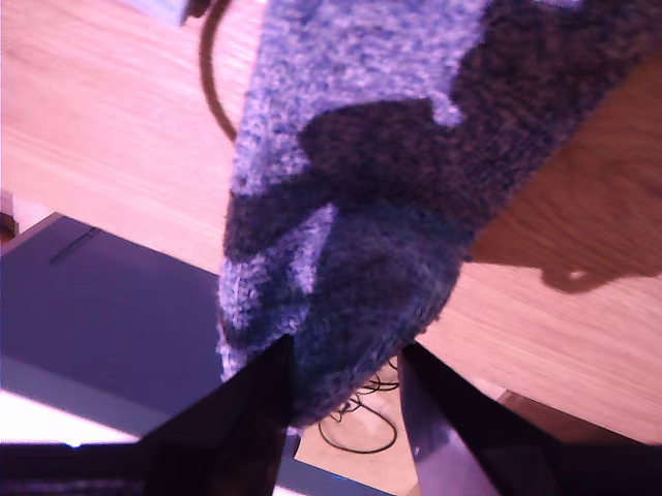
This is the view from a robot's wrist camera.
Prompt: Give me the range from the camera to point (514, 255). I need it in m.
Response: about 0.166 meters

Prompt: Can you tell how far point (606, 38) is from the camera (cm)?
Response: about 11.6 centimeters

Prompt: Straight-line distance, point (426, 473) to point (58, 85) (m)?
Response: about 0.158 meters

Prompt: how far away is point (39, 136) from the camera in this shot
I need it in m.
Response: about 0.164 meters

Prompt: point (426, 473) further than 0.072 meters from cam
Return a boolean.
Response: true

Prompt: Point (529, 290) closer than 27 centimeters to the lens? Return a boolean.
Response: true

